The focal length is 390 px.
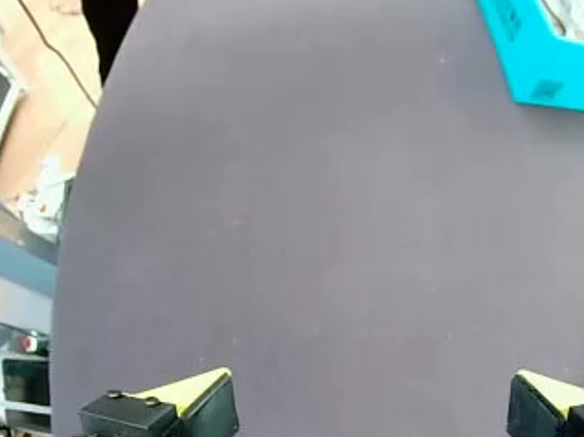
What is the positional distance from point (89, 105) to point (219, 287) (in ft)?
5.38

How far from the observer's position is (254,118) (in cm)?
51.0

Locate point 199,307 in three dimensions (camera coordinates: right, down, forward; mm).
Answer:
(-107, 98, 421)

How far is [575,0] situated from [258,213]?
647 millimetres

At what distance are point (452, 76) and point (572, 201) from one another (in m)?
0.25

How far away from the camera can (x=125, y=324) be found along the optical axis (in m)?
0.42

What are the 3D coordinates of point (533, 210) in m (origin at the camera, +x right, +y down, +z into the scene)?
(0.298, -0.013, 0.415)

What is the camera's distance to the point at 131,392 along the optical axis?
0.39 meters

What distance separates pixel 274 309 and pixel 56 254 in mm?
715

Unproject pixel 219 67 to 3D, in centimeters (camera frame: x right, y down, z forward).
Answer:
(-11.9, -22.9, 55.6)

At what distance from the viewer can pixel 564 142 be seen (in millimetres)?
446

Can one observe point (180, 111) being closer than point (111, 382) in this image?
No

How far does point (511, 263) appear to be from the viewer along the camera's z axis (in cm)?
39.4

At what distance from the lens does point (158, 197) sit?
0.48m

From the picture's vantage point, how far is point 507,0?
1.489 ft

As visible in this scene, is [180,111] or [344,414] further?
[180,111]

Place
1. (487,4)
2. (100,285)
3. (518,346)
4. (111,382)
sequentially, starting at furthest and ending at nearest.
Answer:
(487,4)
(100,285)
(111,382)
(518,346)

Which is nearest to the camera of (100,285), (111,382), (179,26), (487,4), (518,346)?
(518,346)

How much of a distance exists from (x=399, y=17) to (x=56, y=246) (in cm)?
92.3

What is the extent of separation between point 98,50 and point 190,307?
98.9cm

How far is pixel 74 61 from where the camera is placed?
69.27 inches

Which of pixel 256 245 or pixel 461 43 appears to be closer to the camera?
pixel 256 245

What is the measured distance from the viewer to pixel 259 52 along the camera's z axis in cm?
55.9
